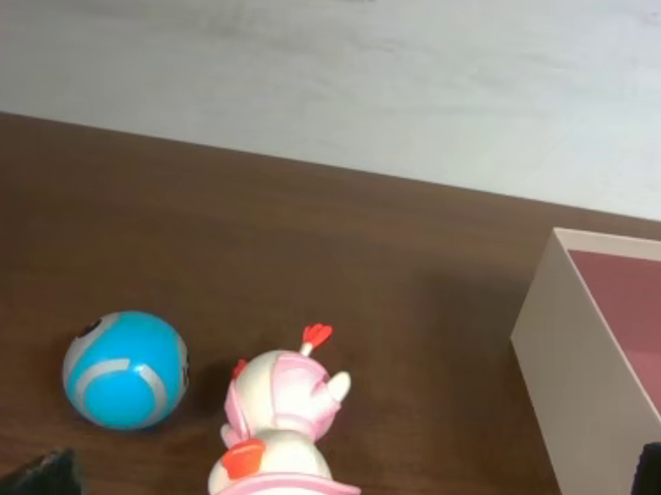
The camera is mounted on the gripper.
If I pad the canvas so the blue ball toy ends up centred, which side needs no padding, left or right?
right
What sign is the blue ball toy's horizontal offset from centre if leftward counts as positive, negative or positive?
positive
